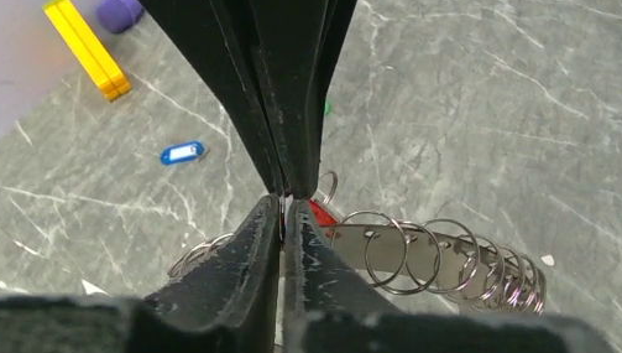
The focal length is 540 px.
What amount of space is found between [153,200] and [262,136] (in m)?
0.433

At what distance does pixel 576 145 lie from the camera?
1.501 feet

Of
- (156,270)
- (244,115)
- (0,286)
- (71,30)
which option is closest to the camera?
(244,115)

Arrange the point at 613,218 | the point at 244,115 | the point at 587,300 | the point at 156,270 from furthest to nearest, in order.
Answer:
1. the point at 156,270
2. the point at 613,218
3. the point at 587,300
4. the point at 244,115

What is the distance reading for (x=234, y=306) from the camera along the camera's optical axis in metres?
0.078

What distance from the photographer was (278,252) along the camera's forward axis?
0.110 meters

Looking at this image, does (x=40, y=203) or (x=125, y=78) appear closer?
(x=40, y=203)

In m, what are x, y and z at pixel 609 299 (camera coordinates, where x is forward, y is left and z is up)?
(0.375, -0.207, -0.085)

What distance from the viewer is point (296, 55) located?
0.345ft

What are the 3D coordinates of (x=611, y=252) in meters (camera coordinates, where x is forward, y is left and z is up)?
(0.395, -0.221, -0.055)

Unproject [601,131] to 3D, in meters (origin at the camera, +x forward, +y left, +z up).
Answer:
(0.461, -0.253, 0.039)

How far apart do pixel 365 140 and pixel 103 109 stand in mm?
336

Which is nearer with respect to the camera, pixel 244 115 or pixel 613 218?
pixel 244 115

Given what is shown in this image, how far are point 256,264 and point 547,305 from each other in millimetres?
344

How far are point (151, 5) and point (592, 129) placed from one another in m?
0.459

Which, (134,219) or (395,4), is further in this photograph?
(395,4)

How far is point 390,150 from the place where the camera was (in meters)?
0.503

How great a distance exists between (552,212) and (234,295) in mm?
398

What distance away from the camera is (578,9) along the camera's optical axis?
1.843 ft

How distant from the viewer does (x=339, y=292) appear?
85 millimetres

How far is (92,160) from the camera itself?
1.943 ft

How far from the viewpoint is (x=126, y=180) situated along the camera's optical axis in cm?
56.1

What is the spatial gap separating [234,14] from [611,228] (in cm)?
39.7
